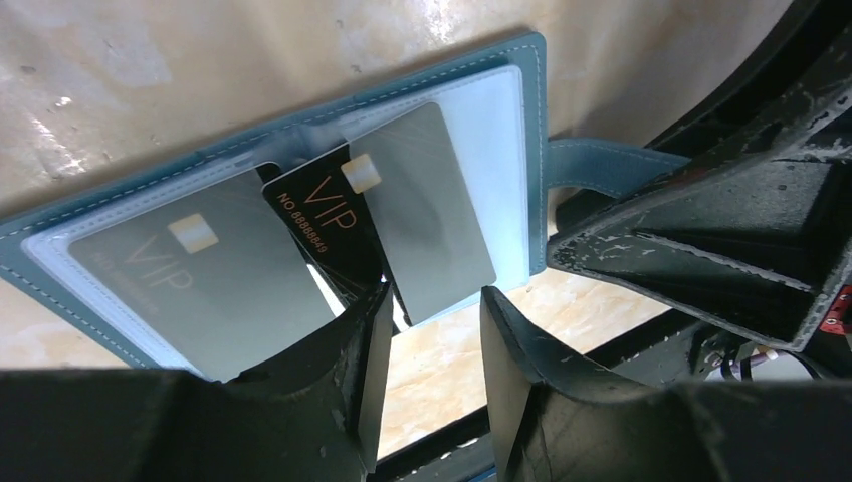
Looking down the gripper's axis, the fingertips are behind the strap at <605, 166> by 3.6 centimetres.
From the hand's current position, the strap at <605, 166> is to the right.
